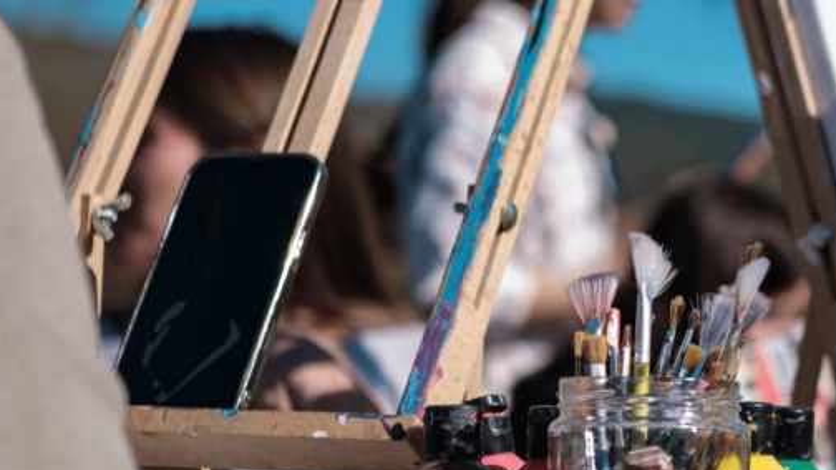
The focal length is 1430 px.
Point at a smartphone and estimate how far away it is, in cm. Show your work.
Location: (219, 279)
Edges: (160, 406), (279, 156)
Apparent size = √((279 - 160)² + (406 - 156)²) = 277 px
Actual size ≈ 16.2 cm
Distance = focal length × actual size / apparent size = 1430 × 16.2 / 277 = 83.6 cm
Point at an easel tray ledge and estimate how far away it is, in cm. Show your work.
Location: (272, 440)
Edges: (126, 430), (418, 447)
Apparent size = √((418 - 126)² + (447 - 430)²) = 292 px
Actual size ≈ 15.1 cm
Distance = focal length × actual size / apparent size = 1430 × 15.1 / 292 = 73.9 cm
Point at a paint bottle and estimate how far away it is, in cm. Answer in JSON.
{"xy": [498, 437], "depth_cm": 72.4}
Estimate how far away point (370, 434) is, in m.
0.715
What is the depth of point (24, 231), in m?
0.484
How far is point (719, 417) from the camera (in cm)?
66.8
